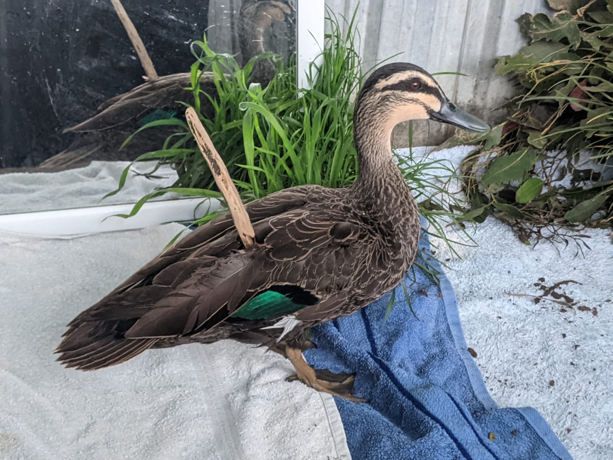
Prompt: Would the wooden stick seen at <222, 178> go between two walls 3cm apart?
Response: yep

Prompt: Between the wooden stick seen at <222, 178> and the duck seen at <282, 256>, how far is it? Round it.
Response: 10cm

